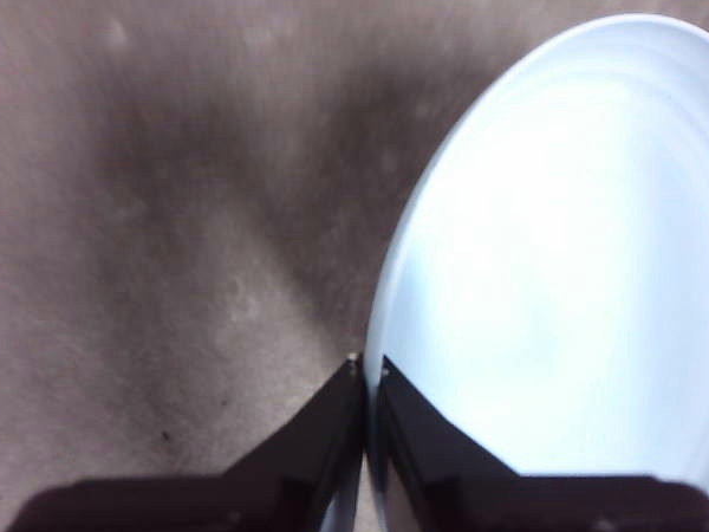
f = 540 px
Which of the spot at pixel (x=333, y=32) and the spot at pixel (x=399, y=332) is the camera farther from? The spot at pixel (x=333, y=32)
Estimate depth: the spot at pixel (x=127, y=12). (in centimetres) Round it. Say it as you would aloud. Twenty-eight centimetres
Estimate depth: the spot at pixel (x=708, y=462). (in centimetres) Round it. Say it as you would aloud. Twenty-one centimetres
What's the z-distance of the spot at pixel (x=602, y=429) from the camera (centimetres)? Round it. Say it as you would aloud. Nineteen centimetres
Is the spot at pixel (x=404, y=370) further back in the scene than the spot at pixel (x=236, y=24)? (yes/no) No
